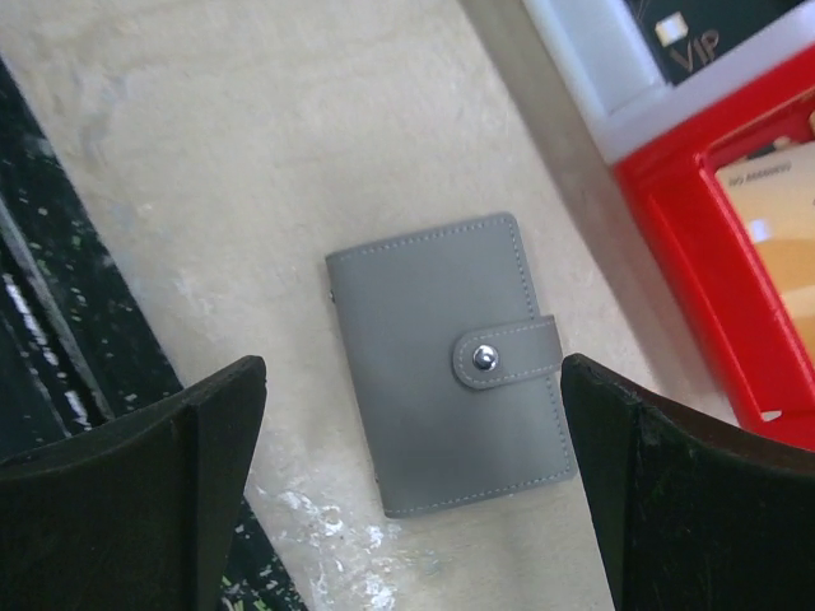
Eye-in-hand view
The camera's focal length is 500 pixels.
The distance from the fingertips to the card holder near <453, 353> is 1.6 in.
